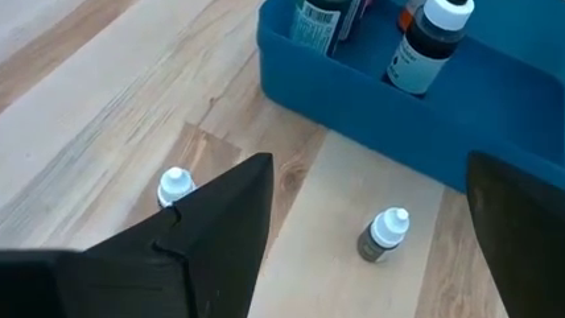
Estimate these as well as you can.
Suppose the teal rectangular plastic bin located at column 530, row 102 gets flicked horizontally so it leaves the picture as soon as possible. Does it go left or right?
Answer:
Right.
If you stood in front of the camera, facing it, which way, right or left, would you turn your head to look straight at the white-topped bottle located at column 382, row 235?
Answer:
Left.
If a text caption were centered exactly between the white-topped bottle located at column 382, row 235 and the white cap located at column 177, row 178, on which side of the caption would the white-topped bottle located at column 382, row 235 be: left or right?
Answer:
Right.
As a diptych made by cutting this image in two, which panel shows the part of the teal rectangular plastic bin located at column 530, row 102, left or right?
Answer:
Right.
